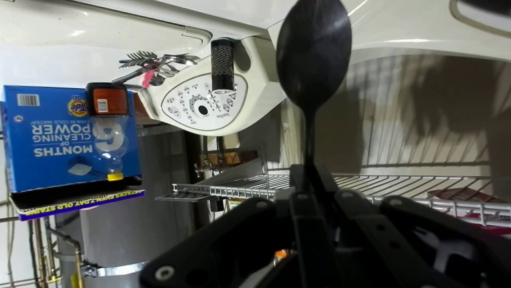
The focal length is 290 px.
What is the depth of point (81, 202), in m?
0.739
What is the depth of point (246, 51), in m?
0.536
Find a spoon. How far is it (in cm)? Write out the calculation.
Position in the image: (313, 54)
Edges: (280, 83), (341, 83)
Apparent size = 341 - 280 = 61 px
Physical size ≈ 3.2 cm
Depth = focal length * physical size / apparent size = 290 * 3.2 / 61 = 15.2 cm
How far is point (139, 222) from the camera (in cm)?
120.4
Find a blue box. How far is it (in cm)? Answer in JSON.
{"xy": [67, 139], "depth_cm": 73.4}
